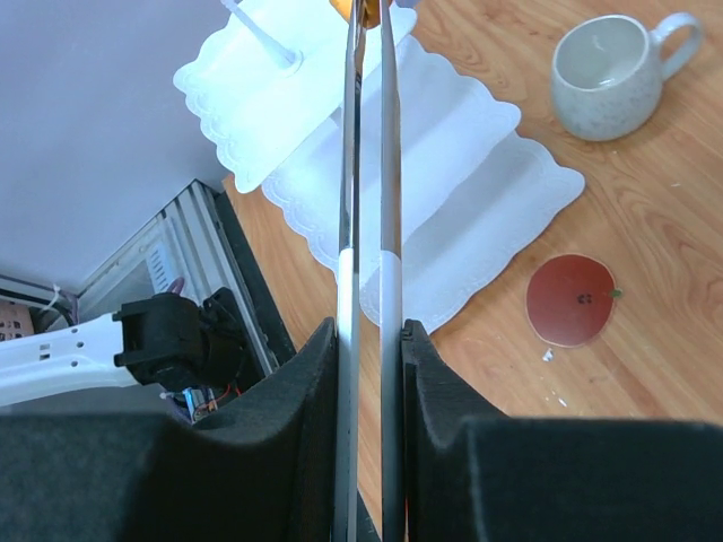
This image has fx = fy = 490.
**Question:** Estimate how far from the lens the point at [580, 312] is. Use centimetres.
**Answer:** 42.1

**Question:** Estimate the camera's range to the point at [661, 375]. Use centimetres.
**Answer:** 37.4

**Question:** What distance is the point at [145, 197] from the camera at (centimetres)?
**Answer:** 75.3

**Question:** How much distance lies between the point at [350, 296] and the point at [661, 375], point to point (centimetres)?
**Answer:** 35.2

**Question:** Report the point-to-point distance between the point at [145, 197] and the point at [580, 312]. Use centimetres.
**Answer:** 63.4

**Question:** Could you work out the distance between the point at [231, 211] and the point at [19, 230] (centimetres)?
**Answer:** 28.8

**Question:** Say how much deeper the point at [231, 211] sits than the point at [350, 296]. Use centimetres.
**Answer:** 59.4

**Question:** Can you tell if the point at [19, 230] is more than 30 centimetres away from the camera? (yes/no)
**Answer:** yes

